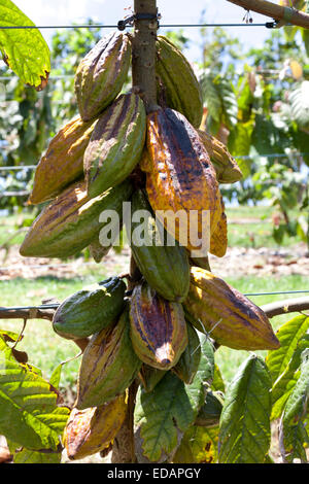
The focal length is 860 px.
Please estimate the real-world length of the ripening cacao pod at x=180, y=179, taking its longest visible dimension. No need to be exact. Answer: 18 cm
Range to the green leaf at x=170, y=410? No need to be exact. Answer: 122 cm
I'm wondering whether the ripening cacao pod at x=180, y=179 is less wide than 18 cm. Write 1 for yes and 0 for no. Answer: 1
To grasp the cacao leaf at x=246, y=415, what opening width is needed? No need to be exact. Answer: 7 cm
